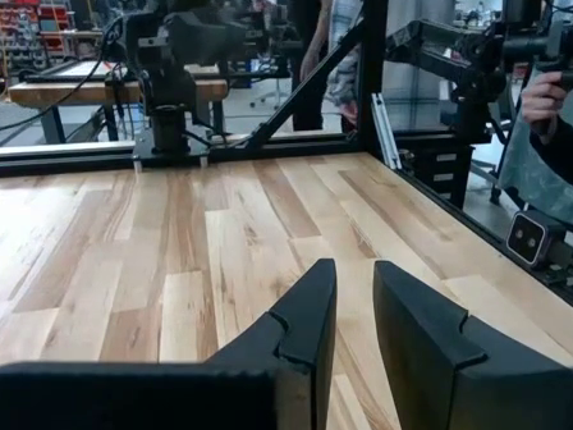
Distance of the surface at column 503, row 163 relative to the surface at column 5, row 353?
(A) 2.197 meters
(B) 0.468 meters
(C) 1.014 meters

A

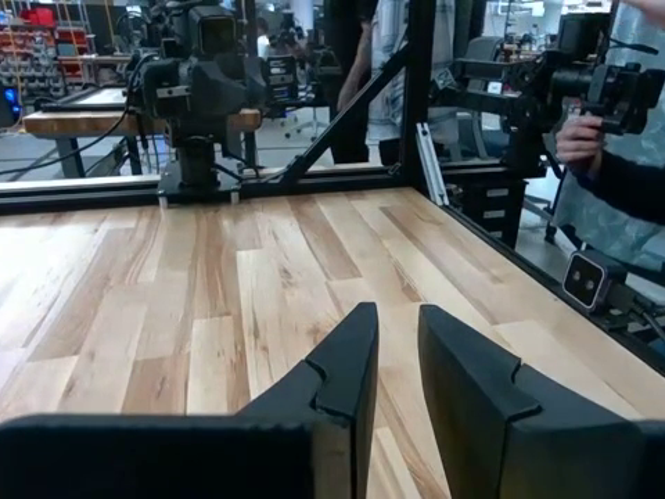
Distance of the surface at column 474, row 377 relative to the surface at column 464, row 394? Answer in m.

0.006 meters.

